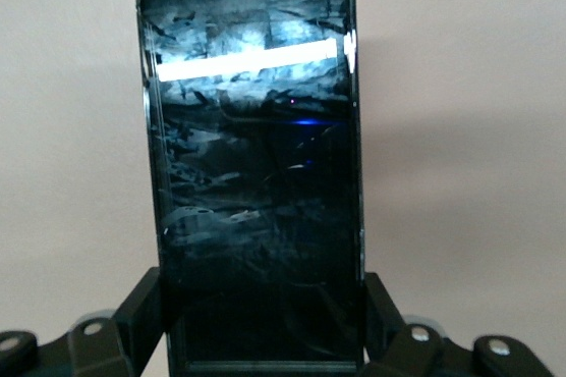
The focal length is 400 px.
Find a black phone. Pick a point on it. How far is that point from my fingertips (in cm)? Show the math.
Where the fingertips would meet: pixel (267, 285), depth ~ 16.4 cm
Black phone: pixel (248, 54), depth ~ 12.5 cm
Ahead = object depth - fingertip depth = 12.5 - 16.4 = -3.9 cm
Right of the fingertips ~ -0.3 cm
Down from the fingertips ~ -8.7 cm
Distance = sqrt(ahead**2 + right**2 + down**2) = sqrt((-3.9)**2 + (-0.3)**2 + (-8.7)**2) = 9.5 cm
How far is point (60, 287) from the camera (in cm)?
23.6
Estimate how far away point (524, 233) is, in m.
0.237
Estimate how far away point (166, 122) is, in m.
0.129
